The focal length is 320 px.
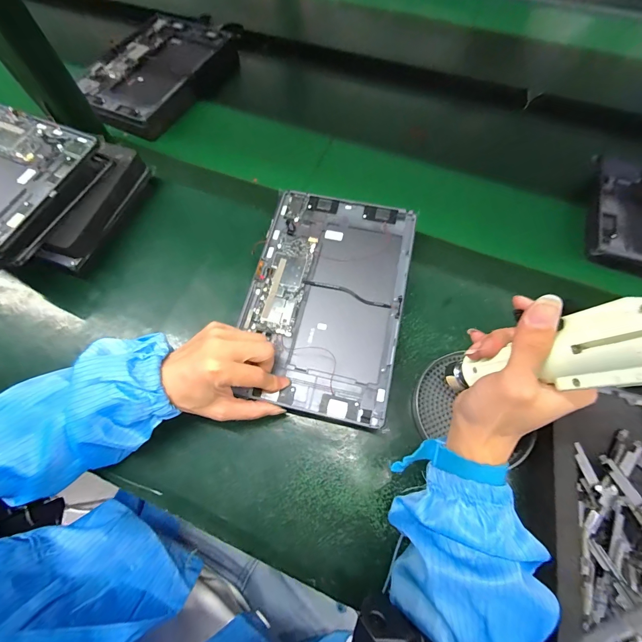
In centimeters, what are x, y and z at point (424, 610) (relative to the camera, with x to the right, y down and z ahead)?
(7.2, 20.2, 22.0)

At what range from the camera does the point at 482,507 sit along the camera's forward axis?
216 millimetres

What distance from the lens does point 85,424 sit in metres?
0.262

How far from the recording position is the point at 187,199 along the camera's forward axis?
1.397 ft

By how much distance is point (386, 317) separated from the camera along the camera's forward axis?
336 millimetres

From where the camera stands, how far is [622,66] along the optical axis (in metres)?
0.576

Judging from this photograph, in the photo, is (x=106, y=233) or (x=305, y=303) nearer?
(x=305, y=303)

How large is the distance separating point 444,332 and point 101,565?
400 millimetres

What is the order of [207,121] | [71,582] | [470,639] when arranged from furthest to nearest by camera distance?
[207,121] → [71,582] → [470,639]

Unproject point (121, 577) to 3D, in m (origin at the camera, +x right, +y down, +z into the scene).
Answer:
(-0.180, 0.230, 0.284)

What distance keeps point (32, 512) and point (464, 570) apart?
365mm

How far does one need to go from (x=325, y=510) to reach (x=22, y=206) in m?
0.441

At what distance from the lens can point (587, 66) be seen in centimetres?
58.9

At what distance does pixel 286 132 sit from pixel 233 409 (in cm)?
43.3

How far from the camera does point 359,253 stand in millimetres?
371

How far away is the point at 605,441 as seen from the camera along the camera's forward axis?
292 mm

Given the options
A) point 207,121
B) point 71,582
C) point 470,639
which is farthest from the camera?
point 207,121

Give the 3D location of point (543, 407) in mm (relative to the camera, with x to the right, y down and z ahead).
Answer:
(141, 55, 200)

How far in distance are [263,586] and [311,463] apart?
0.850 ft

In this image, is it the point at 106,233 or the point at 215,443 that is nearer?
the point at 215,443

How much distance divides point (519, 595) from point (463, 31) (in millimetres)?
865

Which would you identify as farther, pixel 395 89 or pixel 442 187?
pixel 395 89

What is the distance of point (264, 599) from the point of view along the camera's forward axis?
16.60 inches
